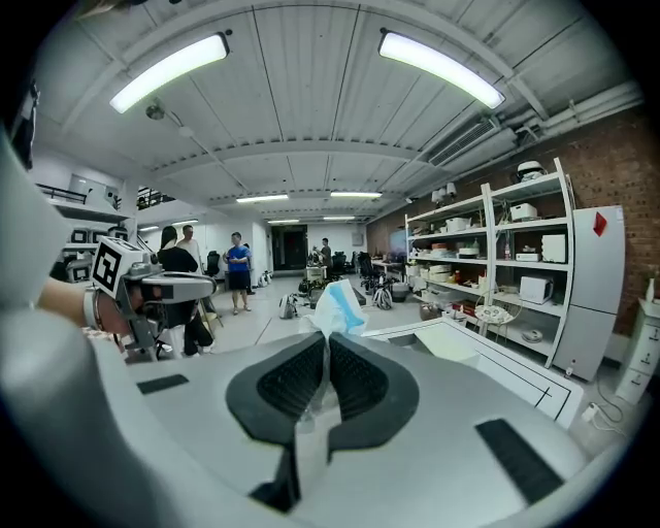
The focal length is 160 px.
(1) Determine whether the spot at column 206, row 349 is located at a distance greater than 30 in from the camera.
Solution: Yes.
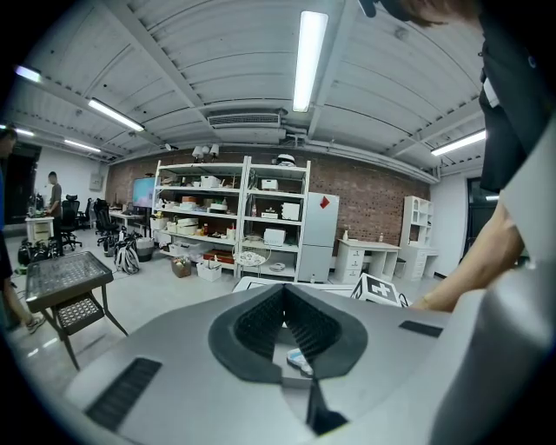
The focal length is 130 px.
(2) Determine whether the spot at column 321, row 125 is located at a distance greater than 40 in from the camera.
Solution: Yes.
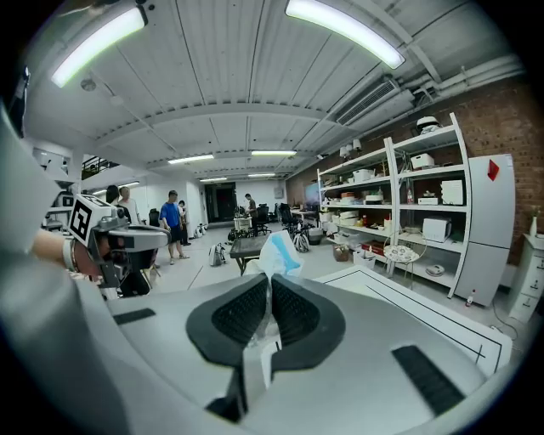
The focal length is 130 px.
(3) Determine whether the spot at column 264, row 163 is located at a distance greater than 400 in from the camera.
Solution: No.
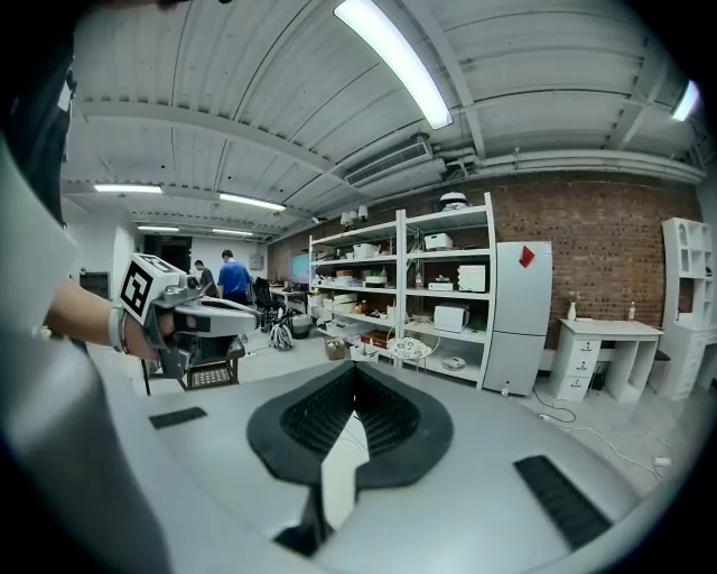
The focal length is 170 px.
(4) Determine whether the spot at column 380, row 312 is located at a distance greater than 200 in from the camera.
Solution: No.
